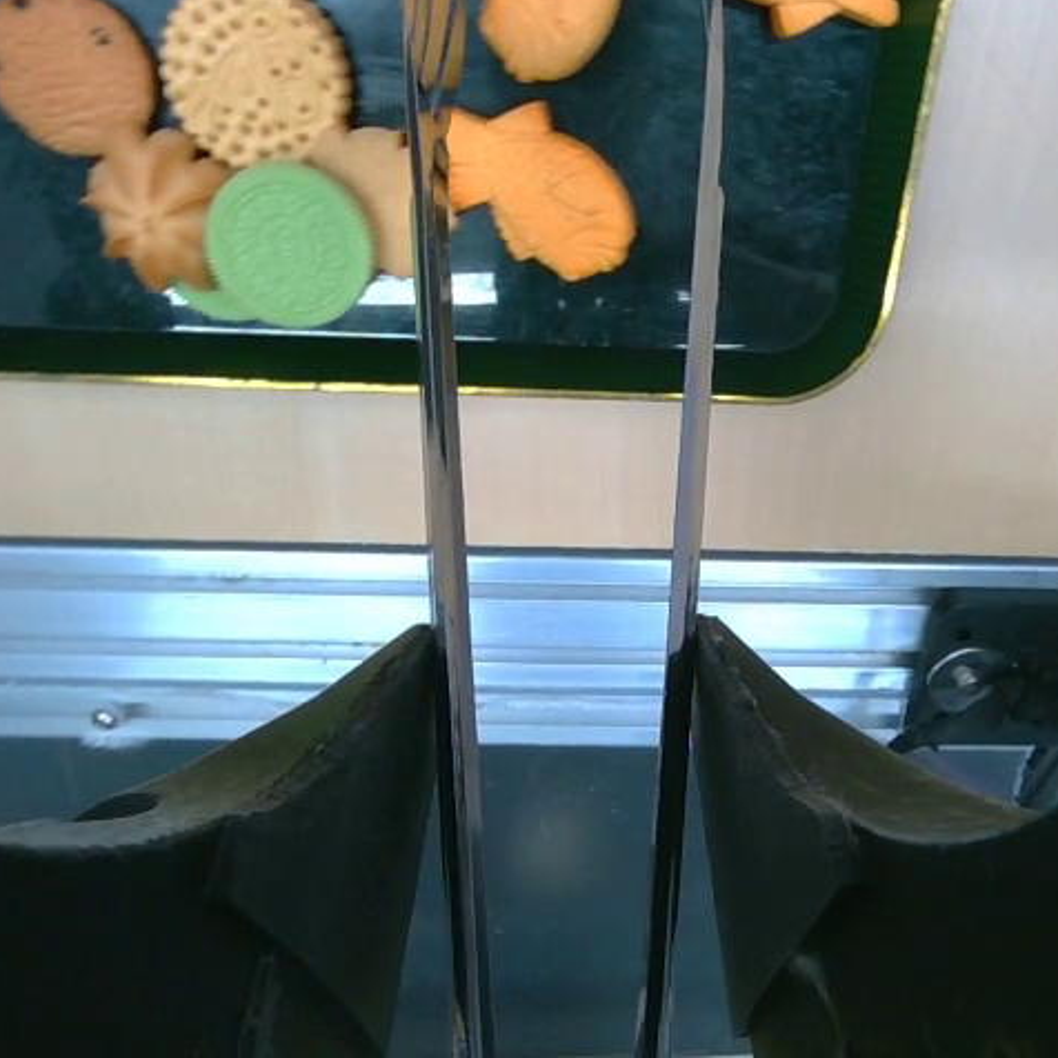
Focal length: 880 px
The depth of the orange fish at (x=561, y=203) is 23 centimeters.
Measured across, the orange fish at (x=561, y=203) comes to 3 centimeters.
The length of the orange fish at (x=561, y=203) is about 6 centimeters.
